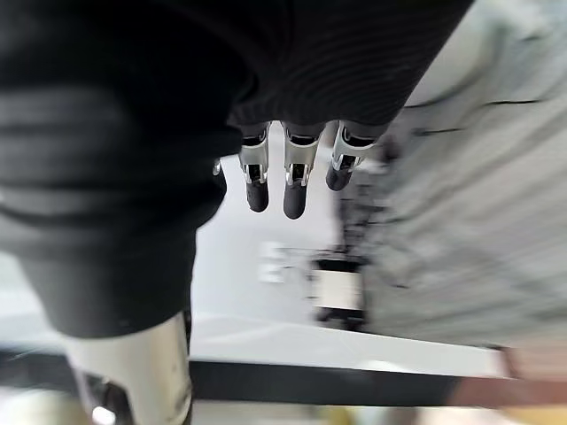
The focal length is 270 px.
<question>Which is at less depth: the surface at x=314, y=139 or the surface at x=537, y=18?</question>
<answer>the surface at x=314, y=139</answer>
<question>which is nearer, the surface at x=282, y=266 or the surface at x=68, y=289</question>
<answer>the surface at x=68, y=289</answer>
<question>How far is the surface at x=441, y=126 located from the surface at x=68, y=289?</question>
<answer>1.110 metres</answer>
